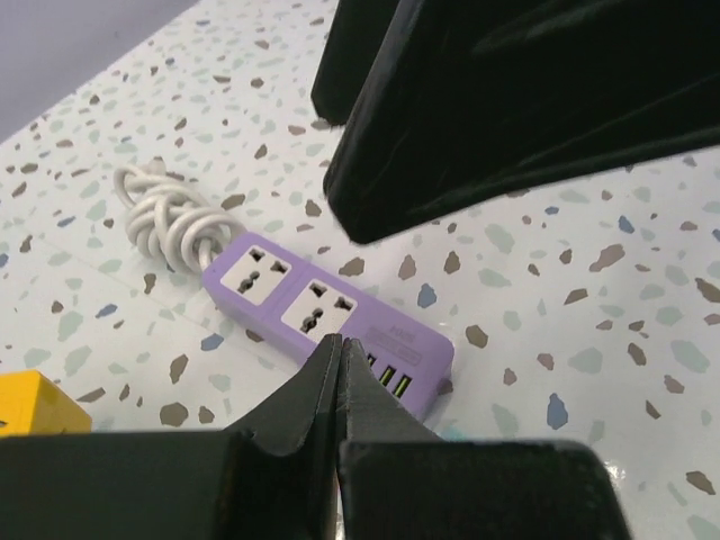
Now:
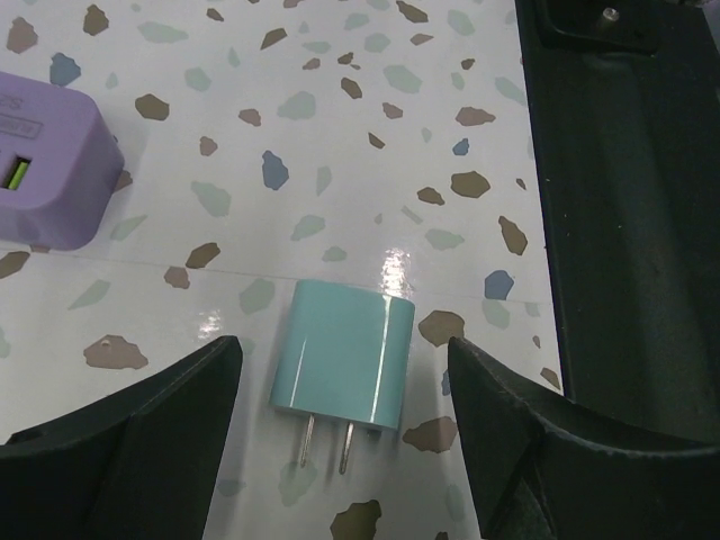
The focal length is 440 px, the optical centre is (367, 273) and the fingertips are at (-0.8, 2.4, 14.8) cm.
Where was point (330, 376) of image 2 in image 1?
out of view
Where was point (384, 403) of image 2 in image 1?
out of view
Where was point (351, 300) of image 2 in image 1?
out of view
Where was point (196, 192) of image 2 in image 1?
[494, 413]
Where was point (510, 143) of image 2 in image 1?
out of view
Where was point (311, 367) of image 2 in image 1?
out of view
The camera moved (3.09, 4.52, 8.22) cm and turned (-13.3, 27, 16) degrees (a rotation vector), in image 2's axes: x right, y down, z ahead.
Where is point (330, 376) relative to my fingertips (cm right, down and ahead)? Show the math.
Match in image 1: out of view, so can't triangulate
Depth ≈ 13.6 cm
Right of the camera = (x - centre x) × depth / focal length = (330 - 367) × 13.6 / 440 = -1.1 cm
Down from the camera = (y - centre y) × depth / focal length = (376 - 273) × 13.6 / 440 = 3.2 cm
Offset = (right, down, depth) - fingertips = (-1.1, 3.2, 13.6) - (-0.8, 2.4, 14.8) = (-0.3, 0.8, -1.2) cm
Would closing now pinch that exact spot? yes
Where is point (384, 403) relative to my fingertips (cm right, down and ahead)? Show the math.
Match in image 1: out of view, so can't triangulate
Depth ≈ 13.7 cm
Right of the camera = (x - centre x) × depth / focal length = (384 - 367) × 13.7 / 440 = 0.5 cm
Down from the camera = (y - centre y) × depth / focal length = (403 - 273) × 13.7 / 440 = 4.0 cm
Offset = (right, down, depth) - fingertips = (0.5, 4.0, 13.7) - (-0.8, 2.4, 14.8) = (1.3, 1.6, -1.1) cm
Would closing now pinch that exact spot? yes
